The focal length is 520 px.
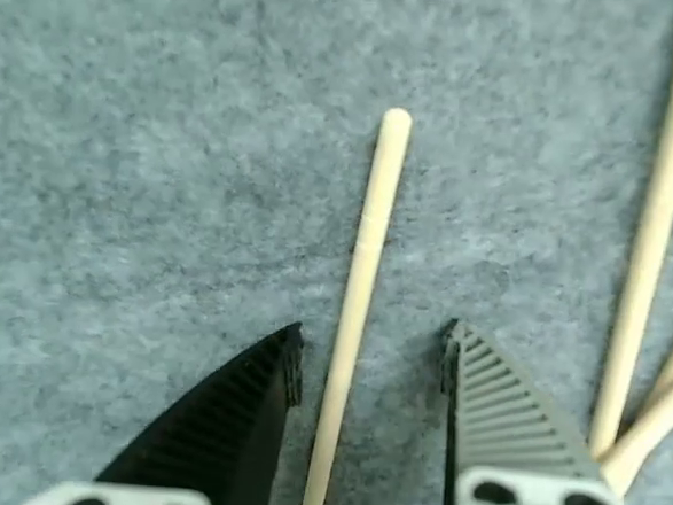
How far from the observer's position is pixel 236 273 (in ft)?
0.358

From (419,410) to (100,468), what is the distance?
0.084 m

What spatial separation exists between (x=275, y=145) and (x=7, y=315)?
70 millimetres

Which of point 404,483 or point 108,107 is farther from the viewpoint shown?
point 404,483

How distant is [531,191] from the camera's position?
0.104m

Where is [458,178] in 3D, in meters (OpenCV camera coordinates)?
(0.024, -0.014, 0.102)

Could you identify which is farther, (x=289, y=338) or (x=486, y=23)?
(x=289, y=338)

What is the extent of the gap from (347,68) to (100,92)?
44 millimetres

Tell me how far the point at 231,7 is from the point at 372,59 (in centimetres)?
2.5

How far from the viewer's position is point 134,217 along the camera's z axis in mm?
102

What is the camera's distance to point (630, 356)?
0.398 ft

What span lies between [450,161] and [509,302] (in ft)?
0.120

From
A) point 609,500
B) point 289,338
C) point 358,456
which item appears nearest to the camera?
point 609,500

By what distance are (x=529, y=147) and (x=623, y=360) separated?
0.059 meters

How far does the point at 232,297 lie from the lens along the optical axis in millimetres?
112

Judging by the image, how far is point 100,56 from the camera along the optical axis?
0.291 feet

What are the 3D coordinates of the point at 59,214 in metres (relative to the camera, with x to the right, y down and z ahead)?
(-0.054, -0.008, 0.101)

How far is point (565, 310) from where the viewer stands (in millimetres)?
117

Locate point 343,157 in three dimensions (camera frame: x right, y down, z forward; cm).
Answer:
(0.1, -1.8, 9.9)

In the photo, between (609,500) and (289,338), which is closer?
(609,500)

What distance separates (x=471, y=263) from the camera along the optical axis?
110 millimetres

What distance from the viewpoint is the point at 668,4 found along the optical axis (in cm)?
8.9

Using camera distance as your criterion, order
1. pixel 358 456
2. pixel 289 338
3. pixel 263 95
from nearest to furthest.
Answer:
pixel 263 95
pixel 289 338
pixel 358 456
